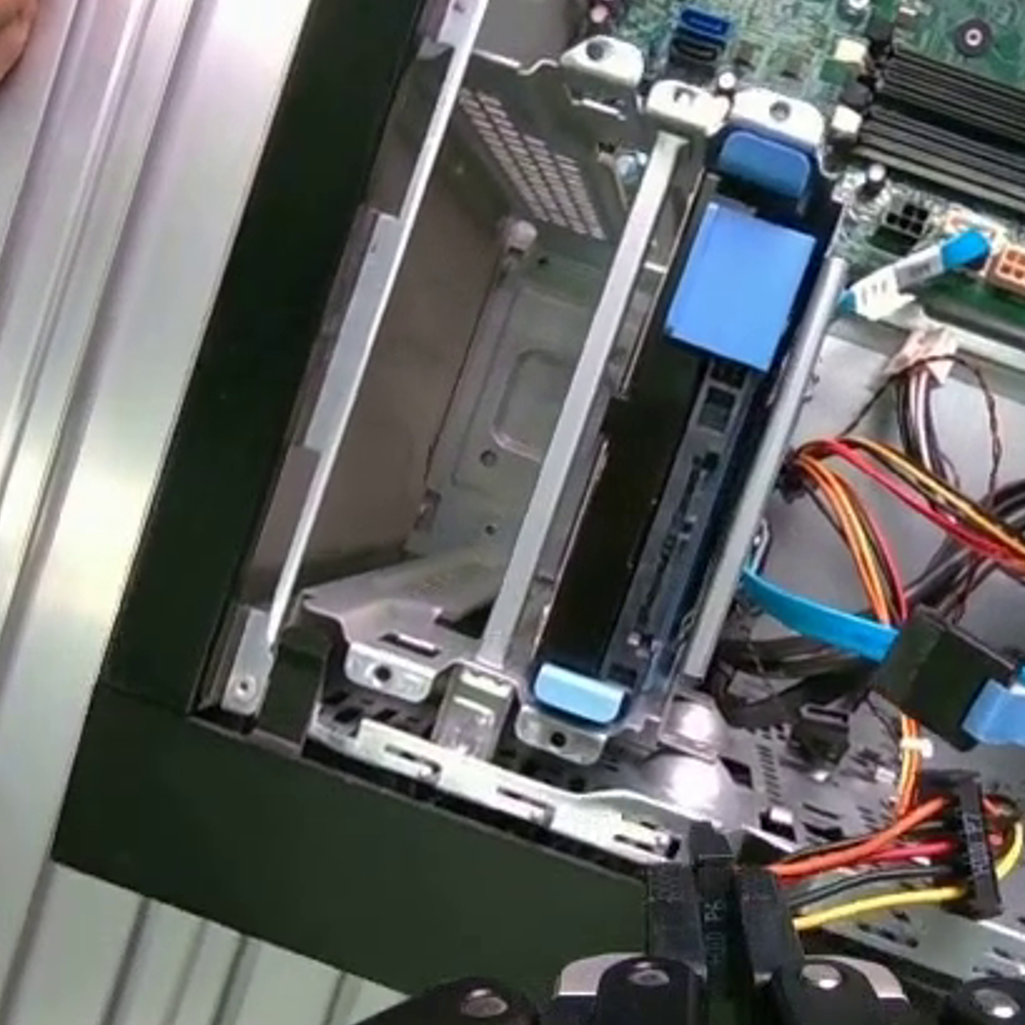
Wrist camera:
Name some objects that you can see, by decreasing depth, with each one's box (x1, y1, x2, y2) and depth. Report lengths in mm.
- multicolored wire bundle: [897, 356, 1005, 501], 317 mm
- multicolored wire bundle: [789, 451, 922, 817], 278 mm
- multicolored wire bundle: [772, 797, 1025, 932], 169 mm

